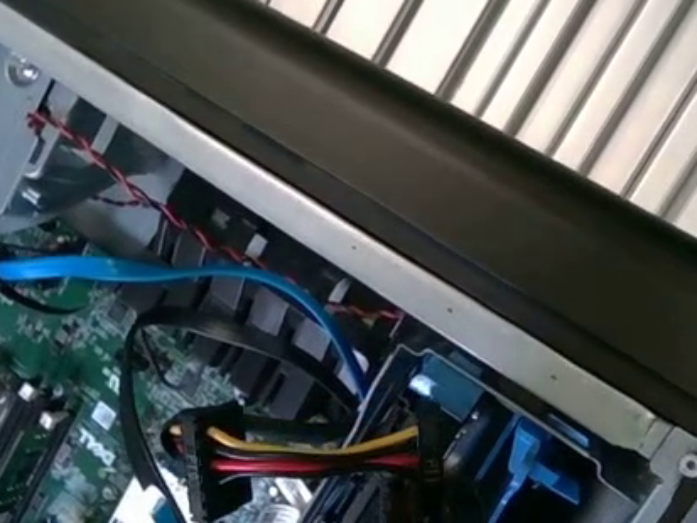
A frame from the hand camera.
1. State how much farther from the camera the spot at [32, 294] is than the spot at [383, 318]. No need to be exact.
The spot at [32, 294] is 0.16 metres farther back.
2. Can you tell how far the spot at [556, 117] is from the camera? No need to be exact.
About 0.31 metres.
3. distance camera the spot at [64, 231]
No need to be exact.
Depth: 0.38 metres.
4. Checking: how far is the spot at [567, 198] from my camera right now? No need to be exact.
The depth is 0.15 metres.
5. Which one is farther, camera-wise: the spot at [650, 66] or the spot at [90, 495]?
It would be the spot at [90, 495].
